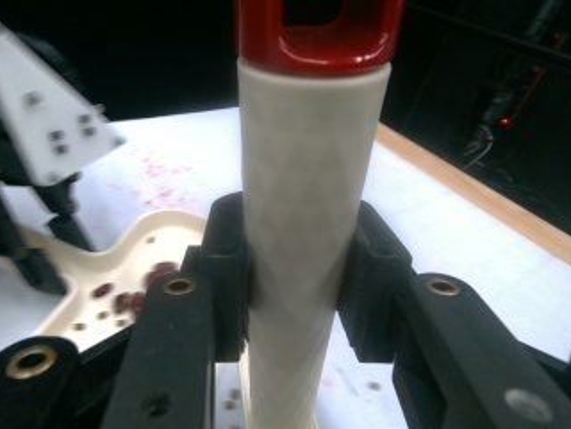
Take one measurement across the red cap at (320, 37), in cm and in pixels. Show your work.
Actual span ≈ 2.6 cm
Endpoints: (238, 37), (397, 37)
Span in the image = 397 - 238 = 159 px
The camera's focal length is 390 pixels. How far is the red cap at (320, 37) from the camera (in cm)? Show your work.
Distance from the camera = focal length × actual span / span in the image = 390 × 2.6 / 159 = 6.4 cm
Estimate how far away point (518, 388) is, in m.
0.049
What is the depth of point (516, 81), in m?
1.668
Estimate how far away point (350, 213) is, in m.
0.078
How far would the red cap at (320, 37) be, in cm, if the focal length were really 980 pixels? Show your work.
Distance from the camera = focal length × actual span / span in the image = 980 × 2.6 / 159 = 16.0 cm
